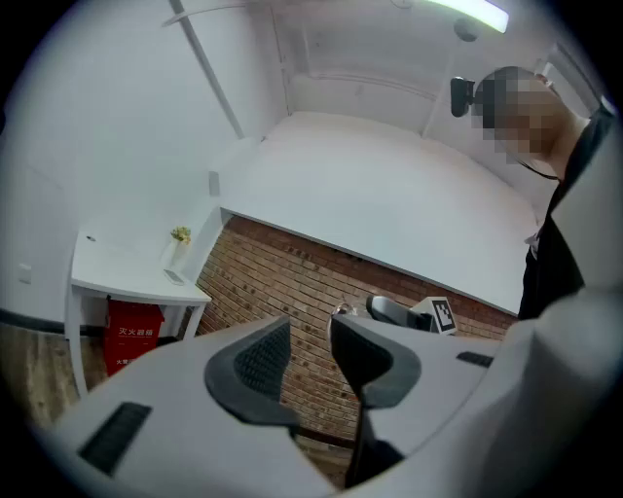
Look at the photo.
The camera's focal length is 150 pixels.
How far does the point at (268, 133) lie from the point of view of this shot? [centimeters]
142.9 centimeters.

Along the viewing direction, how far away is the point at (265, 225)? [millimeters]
1215 millimeters.

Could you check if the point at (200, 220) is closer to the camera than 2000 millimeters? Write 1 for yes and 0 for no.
1

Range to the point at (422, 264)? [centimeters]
82.6 centimeters.

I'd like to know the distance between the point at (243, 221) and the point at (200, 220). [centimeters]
38.9 centimeters.

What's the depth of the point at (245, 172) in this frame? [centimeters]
126.2 centimeters.

